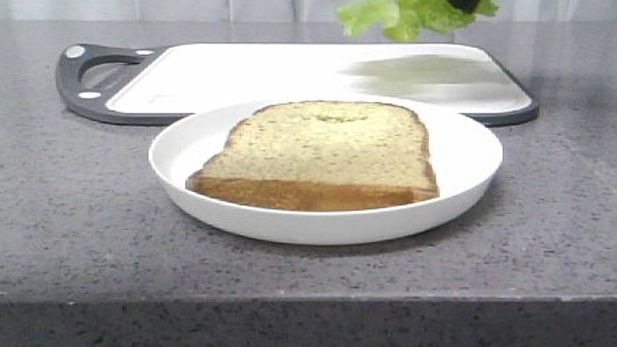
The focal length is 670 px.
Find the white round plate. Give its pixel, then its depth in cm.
(466, 159), 37.7 cm
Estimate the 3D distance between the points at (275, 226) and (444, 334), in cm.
8.2
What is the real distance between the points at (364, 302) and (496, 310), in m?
0.052
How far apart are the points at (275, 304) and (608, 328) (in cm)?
13.1
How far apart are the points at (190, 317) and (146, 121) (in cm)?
22.3
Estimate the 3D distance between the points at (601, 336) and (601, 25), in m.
0.689
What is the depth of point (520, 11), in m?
0.852
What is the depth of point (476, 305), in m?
0.259
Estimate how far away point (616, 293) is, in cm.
26.0
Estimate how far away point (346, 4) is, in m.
0.847
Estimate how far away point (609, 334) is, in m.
0.265
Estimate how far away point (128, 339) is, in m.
0.265
